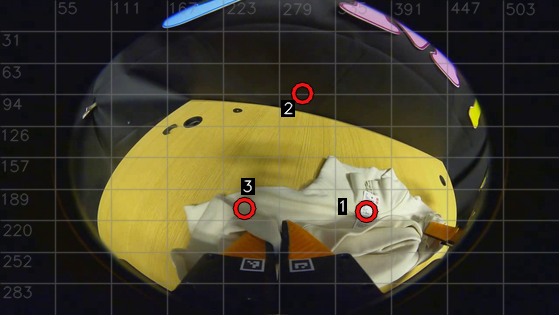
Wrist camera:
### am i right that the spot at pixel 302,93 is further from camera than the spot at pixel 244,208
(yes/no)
Yes.

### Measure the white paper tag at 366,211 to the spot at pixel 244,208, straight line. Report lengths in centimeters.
18.3

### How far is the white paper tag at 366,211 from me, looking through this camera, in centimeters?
17.5

